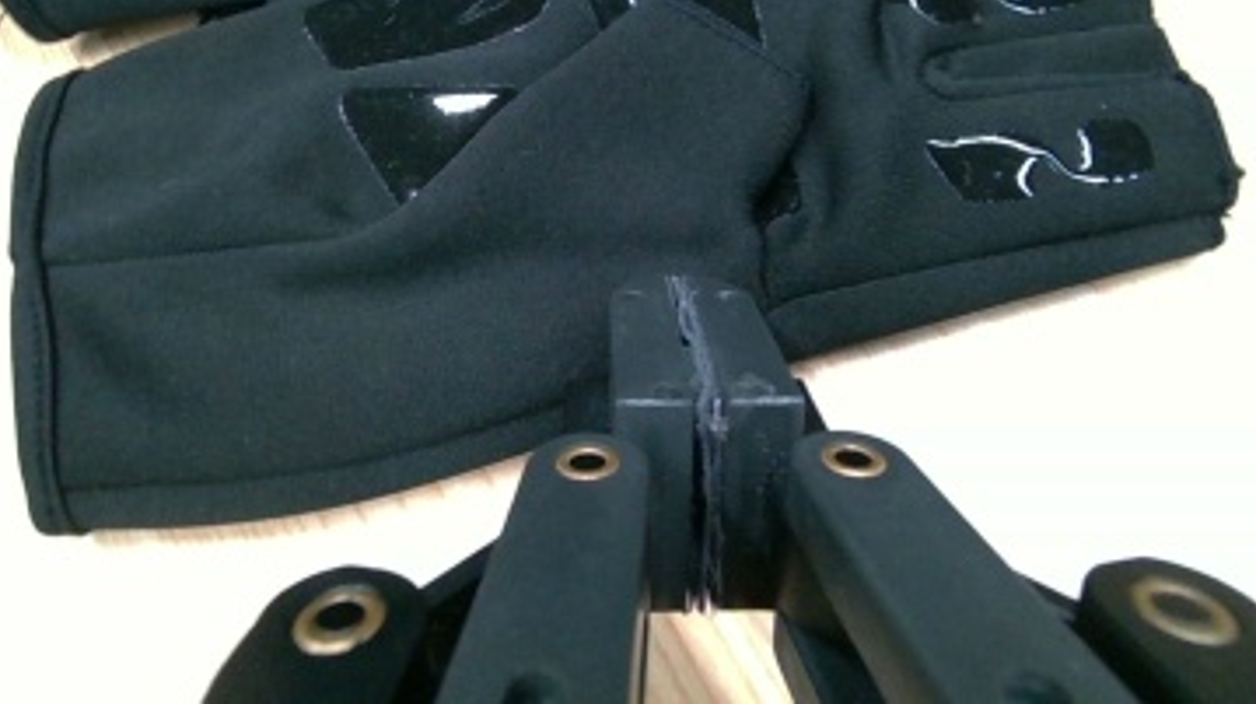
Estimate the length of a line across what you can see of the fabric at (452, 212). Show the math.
Actual span ≈ 21.5 cm
Endpoints: (15, 336), (1150, 16)
Span in the image = √((1150 − 15)² + (336 − 16)²) = 1179 px
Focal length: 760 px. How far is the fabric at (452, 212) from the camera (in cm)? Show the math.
Depth = focal length × actual span ÷ span in the image = 760 × 21.5 ÷ 1179 = 13.9 cm
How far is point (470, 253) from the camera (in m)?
0.122
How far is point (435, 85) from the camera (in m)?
0.135
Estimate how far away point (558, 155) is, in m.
0.123
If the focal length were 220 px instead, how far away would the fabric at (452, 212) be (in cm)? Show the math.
Depth = focal length × actual span ÷ span in the image = 220 × 21.5 ÷ 1179 = 4.0 cm
